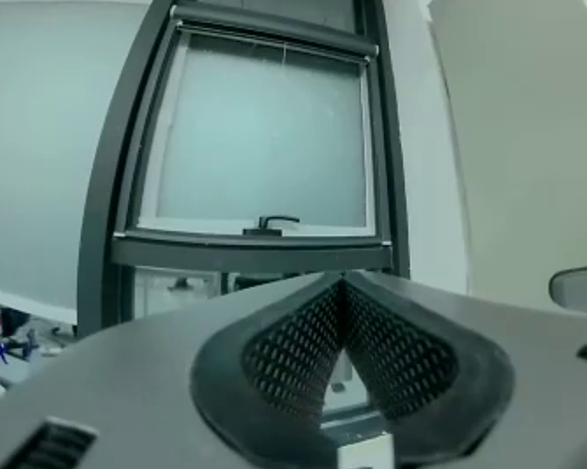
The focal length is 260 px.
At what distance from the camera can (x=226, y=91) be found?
849 mm

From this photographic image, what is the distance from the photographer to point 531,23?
0.282m

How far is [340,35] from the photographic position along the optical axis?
2.715 feet

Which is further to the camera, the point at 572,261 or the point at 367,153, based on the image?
the point at 367,153

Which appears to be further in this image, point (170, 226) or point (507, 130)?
point (170, 226)

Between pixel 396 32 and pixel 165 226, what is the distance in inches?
43.74

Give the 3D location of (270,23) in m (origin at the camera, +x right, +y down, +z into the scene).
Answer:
(-0.113, -0.756, 0.769)

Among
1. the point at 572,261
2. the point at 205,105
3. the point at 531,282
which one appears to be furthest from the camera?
the point at 205,105

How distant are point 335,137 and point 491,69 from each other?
0.595 metres

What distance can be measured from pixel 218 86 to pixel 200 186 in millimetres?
367

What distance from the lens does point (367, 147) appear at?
923 millimetres

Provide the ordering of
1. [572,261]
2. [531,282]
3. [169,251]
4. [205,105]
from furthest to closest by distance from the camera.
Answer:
[205,105], [169,251], [531,282], [572,261]

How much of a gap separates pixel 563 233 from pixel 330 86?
36.14 inches

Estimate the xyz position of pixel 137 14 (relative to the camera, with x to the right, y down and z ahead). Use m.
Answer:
(-0.664, -0.794, 0.748)

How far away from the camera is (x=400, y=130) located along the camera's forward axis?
846mm

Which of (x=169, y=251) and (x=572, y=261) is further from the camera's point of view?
(x=169, y=251)

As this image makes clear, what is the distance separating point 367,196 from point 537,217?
1.948 ft

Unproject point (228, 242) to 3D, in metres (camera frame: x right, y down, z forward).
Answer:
(-0.186, 0.026, 0.786)

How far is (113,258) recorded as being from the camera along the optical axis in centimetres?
70.9

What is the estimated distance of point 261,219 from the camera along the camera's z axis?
0.837 meters

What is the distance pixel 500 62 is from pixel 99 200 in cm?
107.0

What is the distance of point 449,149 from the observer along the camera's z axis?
23.72 inches

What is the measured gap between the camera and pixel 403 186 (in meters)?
0.841
